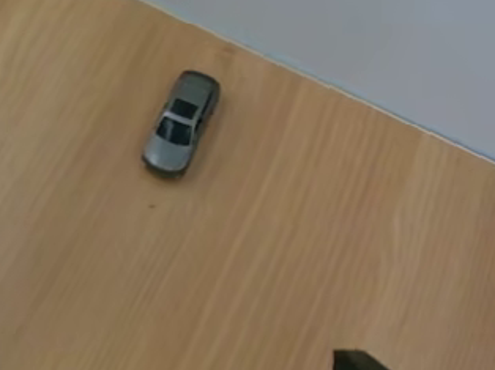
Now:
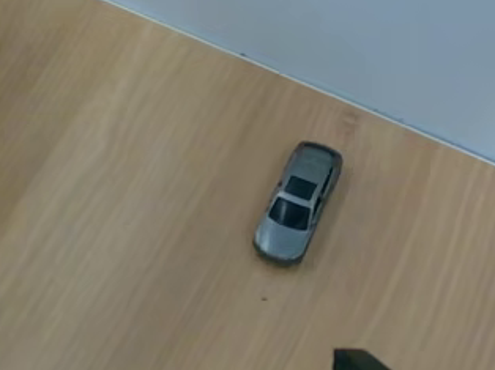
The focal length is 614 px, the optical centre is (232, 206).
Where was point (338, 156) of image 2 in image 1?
[216, 83]
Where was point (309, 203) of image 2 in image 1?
[191, 122]
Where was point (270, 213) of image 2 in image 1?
[157, 130]
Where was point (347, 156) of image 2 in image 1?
[225, 84]
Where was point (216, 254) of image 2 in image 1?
[109, 168]
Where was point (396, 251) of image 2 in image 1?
[266, 165]
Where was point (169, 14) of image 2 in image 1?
out of view
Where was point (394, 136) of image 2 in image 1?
[266, 69]
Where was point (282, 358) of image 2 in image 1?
[169, 255]
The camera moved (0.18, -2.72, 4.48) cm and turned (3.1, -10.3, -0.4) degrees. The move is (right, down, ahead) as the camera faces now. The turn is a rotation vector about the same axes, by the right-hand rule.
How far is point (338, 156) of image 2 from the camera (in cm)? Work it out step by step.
Same point in image 1: (216, 83)
Lens distortion: small
Without the rotation = (216, 83) rotated by (-3.1, 10.3, 0.4) degrees = (328, 116)
Shift in y = 116 - 156 = -40 px
Pixels from centre = 116 - 206 = -90 px
Depth = (focal length * move down - pixels from centre * move ahead) / shift = (614 * (-2.72) - (-90) * 4.48) / (-40) = (-1670.08 - (-403.2)) / (-40) = -1266.88 / (-40) = 31.7 cm
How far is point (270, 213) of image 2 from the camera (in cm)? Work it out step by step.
Same point in image 1: (157, 130)
Lens distortion: small
Without the rotation = (157, 130) rotated by (-3.1, 10.3, 0.4) degrees = (268, 164)
Shift in y = 164 - 213 = -49 px
Pixels from centre = 164 - 206 = -42 px
Depth = (focal length * move down - pixels from centre * move ahead) / shift = (614 * (-2.72) - (-42) * 4.48) / (-49) = (-1670.08 - (-188.16)) / (-49) = -1481.92 / (-49) = 30.2 cm
